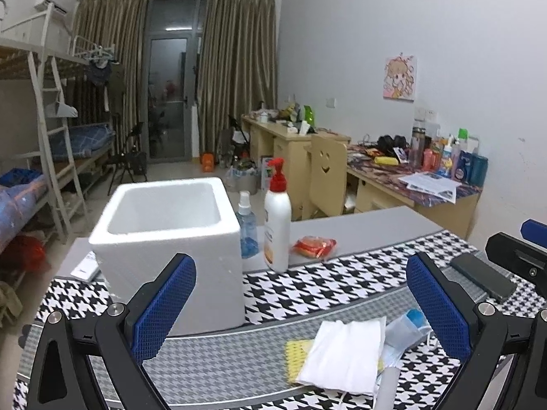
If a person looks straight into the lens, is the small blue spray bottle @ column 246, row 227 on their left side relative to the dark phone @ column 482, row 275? no
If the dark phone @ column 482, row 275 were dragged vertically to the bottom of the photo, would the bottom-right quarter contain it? yes
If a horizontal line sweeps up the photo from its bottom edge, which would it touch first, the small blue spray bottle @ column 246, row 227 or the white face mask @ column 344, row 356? the white face mask
